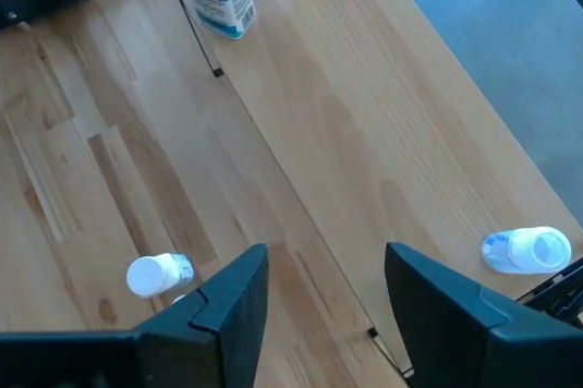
the white bottle seen at (530, 250) left/right of gripper: Right.
remaining gripper advance to the white bottle seen at (530, 250): 117 mm.
